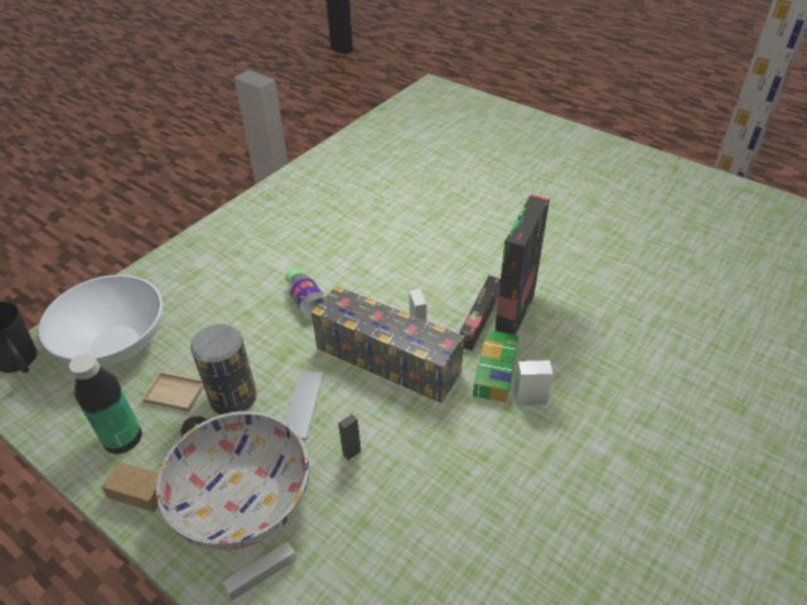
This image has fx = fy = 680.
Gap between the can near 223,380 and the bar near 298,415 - 5 centimeters
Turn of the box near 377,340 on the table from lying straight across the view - 30 deg
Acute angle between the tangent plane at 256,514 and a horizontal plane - 1 deg
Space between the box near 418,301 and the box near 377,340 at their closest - 4 centimeters
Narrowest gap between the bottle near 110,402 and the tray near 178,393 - 3 centimeters
